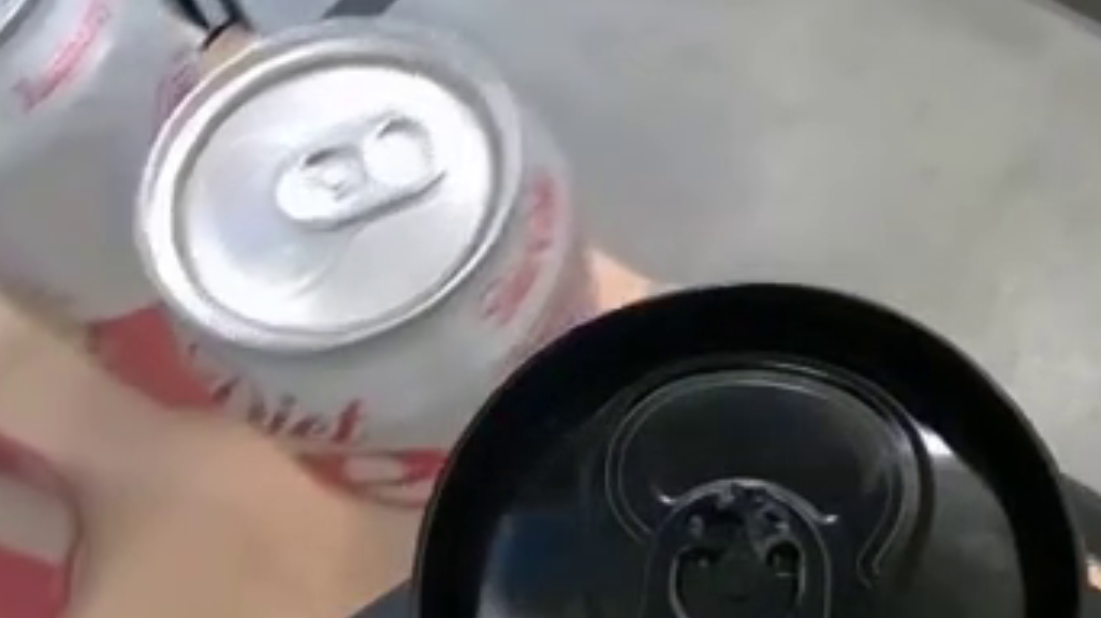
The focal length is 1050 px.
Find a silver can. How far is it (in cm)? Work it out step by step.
Position in the image: (355, 204)
Edge pixels: (220, 397), (498, 76)
Span in pixels = sqrt((498 - 220)**2 + (397 - 76)**2) = 425 px
Physical span ~ 6.1 cm
Depth = focal length * physical span / span in pixels = 1050 * 6.1 / 425 = 15.1 cm
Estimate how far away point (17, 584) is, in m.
0.235
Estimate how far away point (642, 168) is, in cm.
148.1
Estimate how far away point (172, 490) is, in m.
0.267
